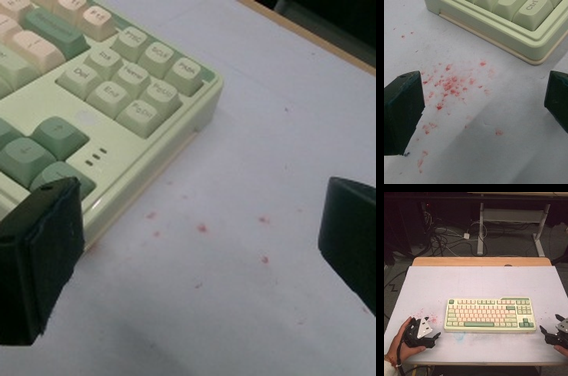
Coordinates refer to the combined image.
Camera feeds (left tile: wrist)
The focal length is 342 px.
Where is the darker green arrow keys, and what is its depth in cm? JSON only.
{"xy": [24, 144], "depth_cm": 14.0}
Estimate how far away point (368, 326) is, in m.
0.173
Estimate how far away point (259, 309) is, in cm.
15.9
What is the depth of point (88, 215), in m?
0.138
